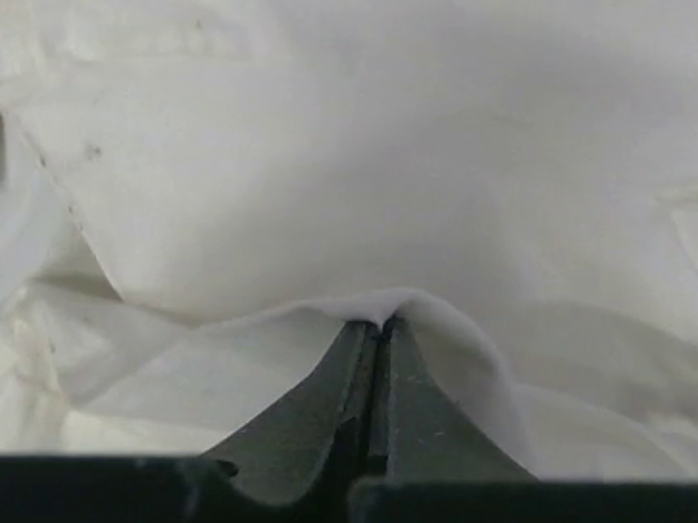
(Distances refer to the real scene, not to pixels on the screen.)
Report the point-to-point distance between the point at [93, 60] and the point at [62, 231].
4.9cm

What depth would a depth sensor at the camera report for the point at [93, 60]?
21.3cm

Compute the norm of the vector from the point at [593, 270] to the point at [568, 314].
1.7cm

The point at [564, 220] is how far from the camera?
24.3cm

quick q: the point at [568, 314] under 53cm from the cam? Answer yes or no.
yes

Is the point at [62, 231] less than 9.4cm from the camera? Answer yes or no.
no

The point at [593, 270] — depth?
24.8cm

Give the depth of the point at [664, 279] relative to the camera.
25.1cm

